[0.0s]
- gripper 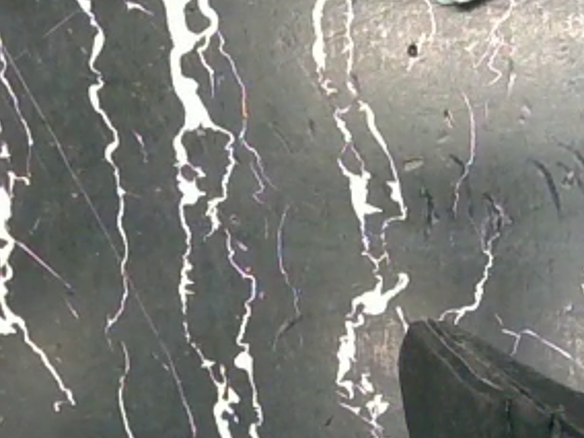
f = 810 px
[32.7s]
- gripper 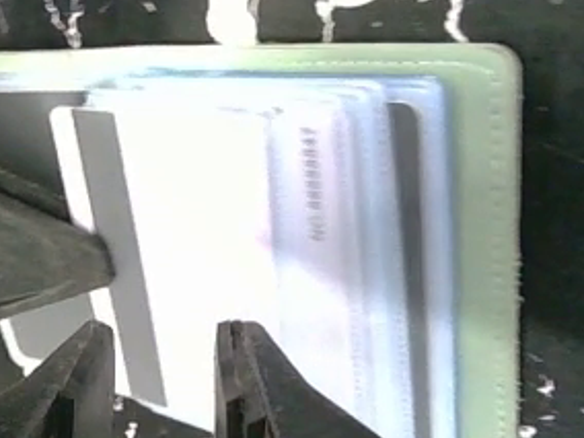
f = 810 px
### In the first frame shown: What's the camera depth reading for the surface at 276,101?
29.9 centimeters

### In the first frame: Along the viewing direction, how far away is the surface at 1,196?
32.9 centimeters

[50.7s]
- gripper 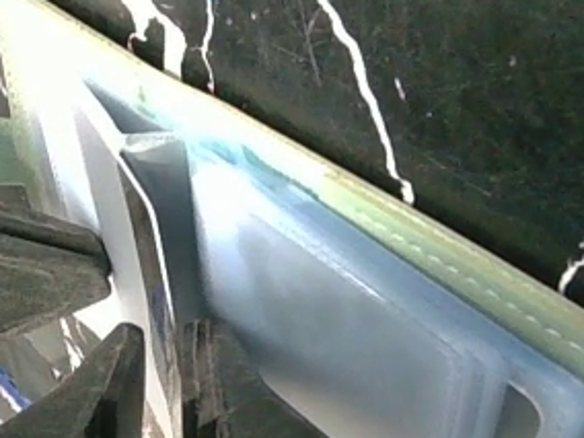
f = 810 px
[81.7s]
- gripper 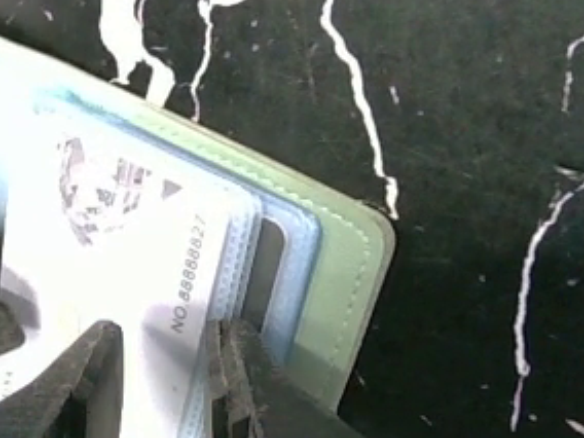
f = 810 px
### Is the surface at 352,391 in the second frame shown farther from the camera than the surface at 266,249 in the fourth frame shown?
yes

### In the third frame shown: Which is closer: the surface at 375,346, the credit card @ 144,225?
the surface at 375,346

